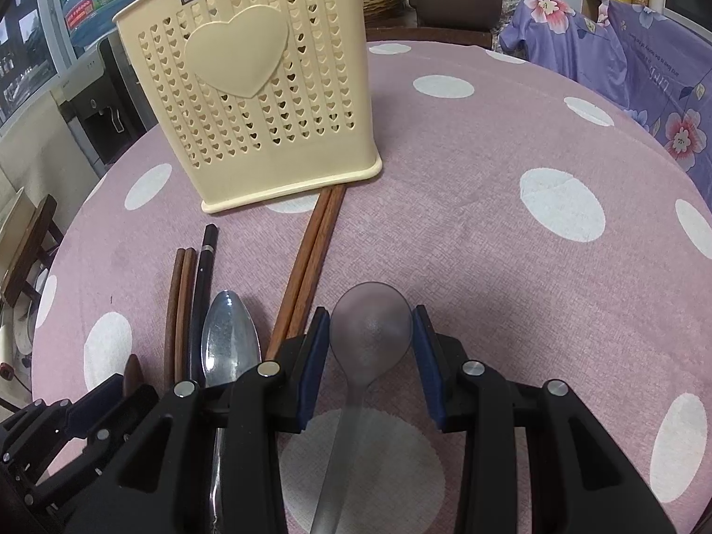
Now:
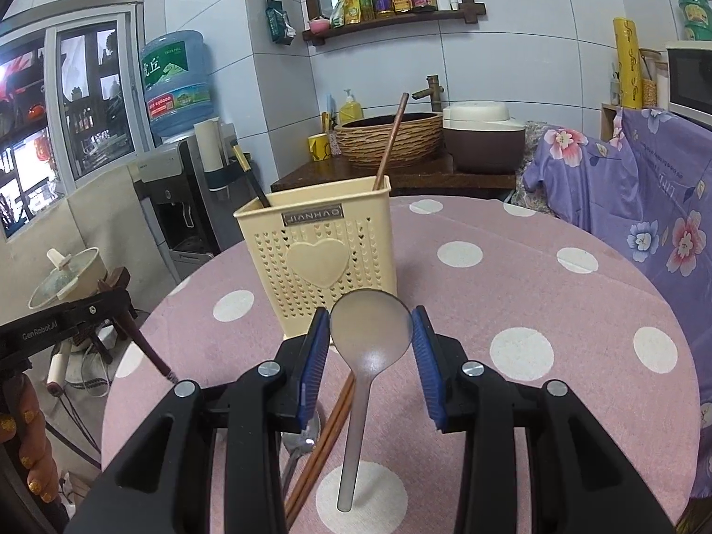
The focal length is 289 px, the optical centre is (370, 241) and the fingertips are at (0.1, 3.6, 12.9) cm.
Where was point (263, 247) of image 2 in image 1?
[151, 52]
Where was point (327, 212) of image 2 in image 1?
out of view
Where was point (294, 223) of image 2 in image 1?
out of view
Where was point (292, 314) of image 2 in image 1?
[205, 159]
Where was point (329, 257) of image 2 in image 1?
[254, 38]
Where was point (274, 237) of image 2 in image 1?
[167, 29]
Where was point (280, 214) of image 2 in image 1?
out of view
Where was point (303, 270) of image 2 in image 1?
[213, 72]
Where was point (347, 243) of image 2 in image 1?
[286, 11]
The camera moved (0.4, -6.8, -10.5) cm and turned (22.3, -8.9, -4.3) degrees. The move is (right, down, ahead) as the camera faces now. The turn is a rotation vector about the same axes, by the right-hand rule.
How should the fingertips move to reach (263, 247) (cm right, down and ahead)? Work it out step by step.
Same point in image 1: (151, 52)
Lens distortion: too large to triangulate
Depth ~ 24.5 cm
Right of the camera ~ -9.5 cm
Down from the camera ~ 0.6 cm
From the fingertips = (right, down, depth) - fingertips = (-9.5, 0.6, 24.5) - (0.1, 3.6, 12.9) = (-9.6, -3.0, 11.6) cm
Between the fingers? no
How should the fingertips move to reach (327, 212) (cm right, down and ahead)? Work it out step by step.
Same point in image 1: out of view, so can't triangulate
Depth ~ 23.3 cm
Right of the camera = (x - centre x) * depth / focal length = (327 - 370) * 23.3 / 289 = -3.5 cm
Down from the camera = (y - centre y) * depth / focal length = (212 - 241) * 23.3 / 289 = -2.3 cm
From the fingertips = (right, down, depth) - fingertips = (-3.5, -2.3, 23.3) - (0.1, 3.6, 12.9) = (-3.6, -5.9, 10.4) cm
Between the fingers? no
